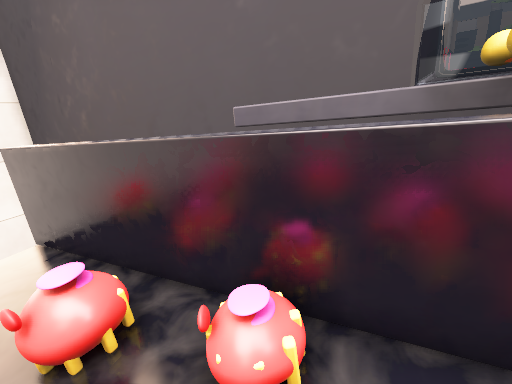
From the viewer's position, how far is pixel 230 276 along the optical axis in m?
0.290

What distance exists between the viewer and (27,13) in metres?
0.835

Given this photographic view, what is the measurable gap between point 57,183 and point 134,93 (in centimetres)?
44.8

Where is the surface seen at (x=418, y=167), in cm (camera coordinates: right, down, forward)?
(11.5, -1.7, 17.7)

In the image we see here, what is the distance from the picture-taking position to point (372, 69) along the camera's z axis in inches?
18.59

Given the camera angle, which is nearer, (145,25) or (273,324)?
(273,324)

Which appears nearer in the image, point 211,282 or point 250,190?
point 250,190

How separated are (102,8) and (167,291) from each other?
80.4 cm

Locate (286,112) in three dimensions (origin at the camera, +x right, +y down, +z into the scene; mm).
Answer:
(42, -110, 346)

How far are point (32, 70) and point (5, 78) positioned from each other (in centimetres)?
17.1

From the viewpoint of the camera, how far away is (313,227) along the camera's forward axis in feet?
0.742

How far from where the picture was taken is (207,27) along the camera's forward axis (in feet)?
1.918

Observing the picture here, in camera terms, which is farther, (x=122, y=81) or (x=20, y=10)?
(x=20, y=10)

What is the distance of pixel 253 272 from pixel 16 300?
12.76 inches

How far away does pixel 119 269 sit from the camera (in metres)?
0.382

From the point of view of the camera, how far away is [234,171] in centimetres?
24.4

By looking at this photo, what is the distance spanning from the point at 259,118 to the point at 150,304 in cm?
28.3

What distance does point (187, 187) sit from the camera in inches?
10.91

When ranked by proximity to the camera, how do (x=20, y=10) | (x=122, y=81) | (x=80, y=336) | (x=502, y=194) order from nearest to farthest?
1. (x=502, y=194)
2. (x=80, y=336)
3. (x=122, y=81)
4. (x=20, y=10)

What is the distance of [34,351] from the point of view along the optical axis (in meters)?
0.205

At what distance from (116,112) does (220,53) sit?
0.421 metres

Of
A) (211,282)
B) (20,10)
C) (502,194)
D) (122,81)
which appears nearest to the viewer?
(502,194)

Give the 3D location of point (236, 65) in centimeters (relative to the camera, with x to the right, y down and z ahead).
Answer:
(-4.5, -29.4, 58.2)
